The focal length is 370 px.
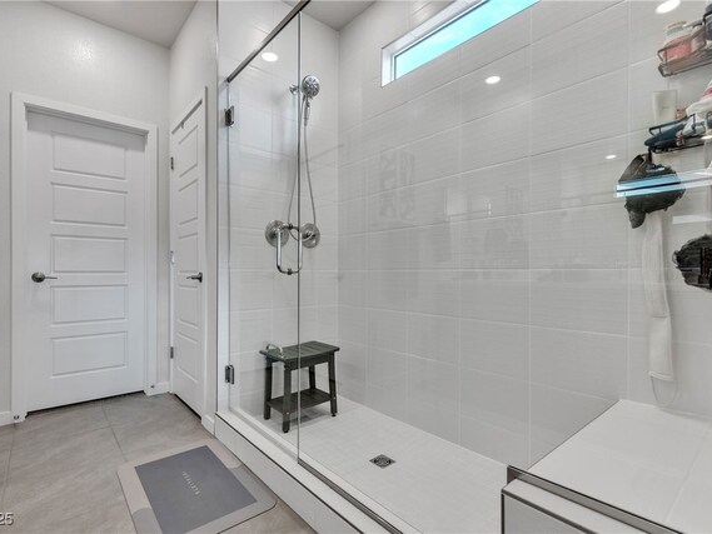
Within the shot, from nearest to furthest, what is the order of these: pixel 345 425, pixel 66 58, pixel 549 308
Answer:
pixel 549 308 → pixel 345 425 → pixel 66 58

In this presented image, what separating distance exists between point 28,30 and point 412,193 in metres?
2.73

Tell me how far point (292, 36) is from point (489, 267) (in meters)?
1.70

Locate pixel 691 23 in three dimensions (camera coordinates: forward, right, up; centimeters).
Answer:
(114, 101, 74)

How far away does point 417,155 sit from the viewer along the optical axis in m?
2.07

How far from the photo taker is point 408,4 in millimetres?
2122

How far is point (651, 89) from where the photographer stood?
1289 mm

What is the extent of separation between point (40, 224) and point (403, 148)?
2429 millimetres

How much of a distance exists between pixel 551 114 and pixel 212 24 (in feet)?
6.87

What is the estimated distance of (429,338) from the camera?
2.00 m

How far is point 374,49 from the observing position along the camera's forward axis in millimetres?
2291

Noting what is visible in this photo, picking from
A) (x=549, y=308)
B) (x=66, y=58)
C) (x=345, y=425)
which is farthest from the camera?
(x=66, y=58)

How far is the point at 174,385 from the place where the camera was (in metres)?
2.74

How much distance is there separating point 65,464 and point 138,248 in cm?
153

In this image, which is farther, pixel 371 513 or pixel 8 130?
pixel 8 130

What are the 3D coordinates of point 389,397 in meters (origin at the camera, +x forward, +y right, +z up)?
(2.16, 0.19, -0.77)

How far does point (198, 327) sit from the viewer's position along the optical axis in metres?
2.32

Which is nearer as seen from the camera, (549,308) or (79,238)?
(549,308)

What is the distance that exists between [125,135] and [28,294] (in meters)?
1.32

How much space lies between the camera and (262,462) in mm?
1669

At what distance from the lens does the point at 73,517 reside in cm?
137

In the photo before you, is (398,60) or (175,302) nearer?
(398,60)

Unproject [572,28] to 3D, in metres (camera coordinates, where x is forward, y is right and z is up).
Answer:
(1.49, 0.86, 0.95)
